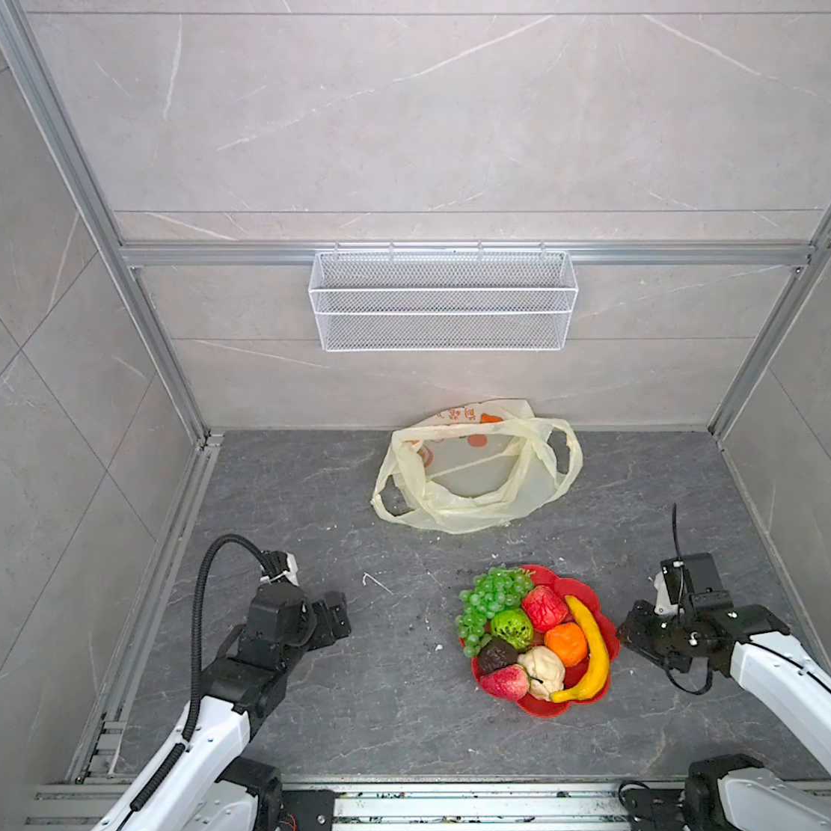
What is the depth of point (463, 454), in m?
1.183
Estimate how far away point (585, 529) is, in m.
1.066
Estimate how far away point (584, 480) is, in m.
1.141
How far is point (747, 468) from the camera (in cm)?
118.3
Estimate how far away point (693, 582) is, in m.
0.671
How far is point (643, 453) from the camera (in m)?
1.194
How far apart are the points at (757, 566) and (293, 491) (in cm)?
91.0
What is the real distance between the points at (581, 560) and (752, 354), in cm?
55.0
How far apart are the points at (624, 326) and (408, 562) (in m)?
0.619
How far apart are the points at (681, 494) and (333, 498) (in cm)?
71.2
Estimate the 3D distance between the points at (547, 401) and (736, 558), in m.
0.486
